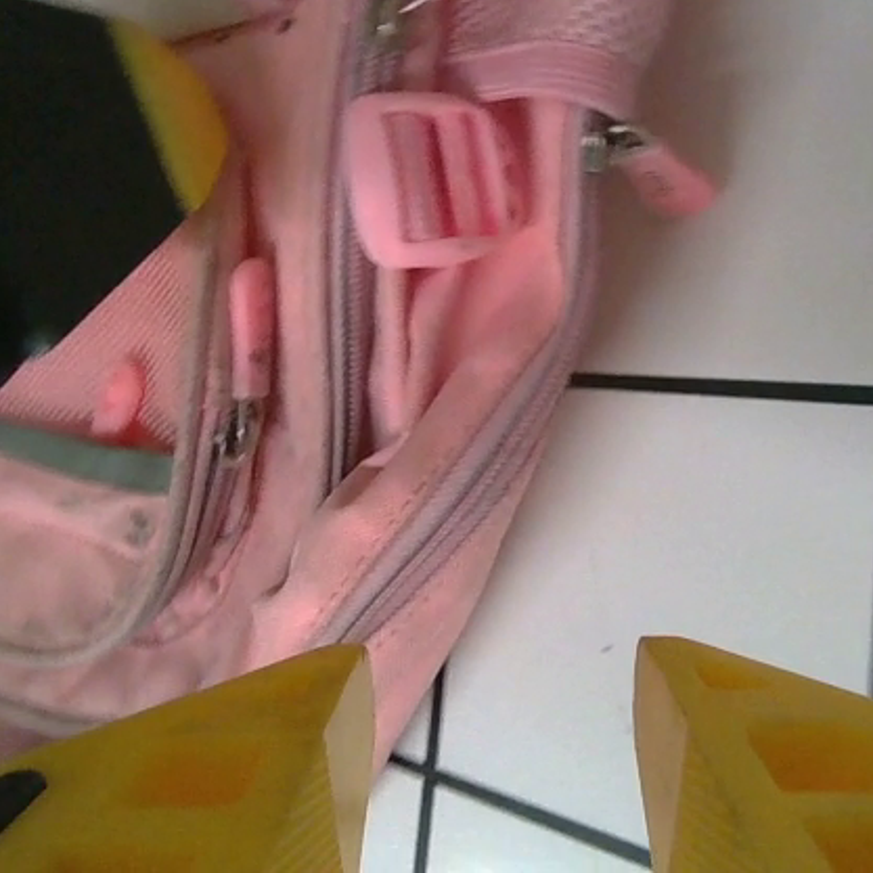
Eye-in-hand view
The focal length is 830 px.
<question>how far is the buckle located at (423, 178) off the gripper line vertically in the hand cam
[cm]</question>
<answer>Up by 3.8 cm</answer>
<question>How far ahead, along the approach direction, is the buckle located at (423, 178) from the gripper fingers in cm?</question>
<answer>Approximately 8.4 cm</answer>
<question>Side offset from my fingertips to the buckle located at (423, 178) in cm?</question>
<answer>Left by 1.3 cm</answer>
